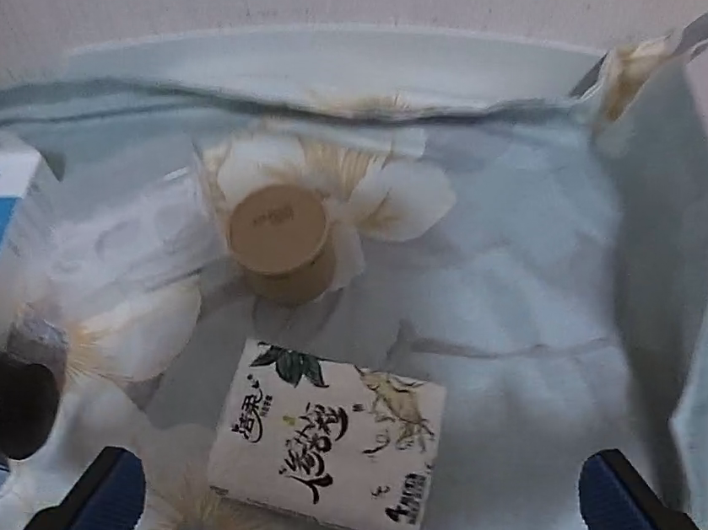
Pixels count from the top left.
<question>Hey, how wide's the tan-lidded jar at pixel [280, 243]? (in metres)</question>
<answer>Around 0.032 m.</answer>
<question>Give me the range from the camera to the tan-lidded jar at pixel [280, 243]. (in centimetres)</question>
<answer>Around 16.2 cm.</answer>
